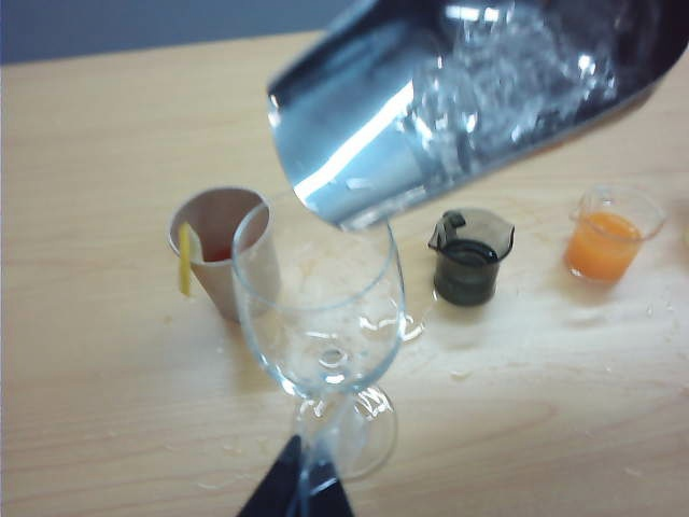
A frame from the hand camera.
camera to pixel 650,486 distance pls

approximately 31.4 cm

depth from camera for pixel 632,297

approximately 40.3 cm

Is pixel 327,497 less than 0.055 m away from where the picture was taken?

no

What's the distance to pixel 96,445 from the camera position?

approximately 34.8 cm

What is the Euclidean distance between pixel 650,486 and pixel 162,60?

approximately 71.3 cm

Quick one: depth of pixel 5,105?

approximately 62.4 cm

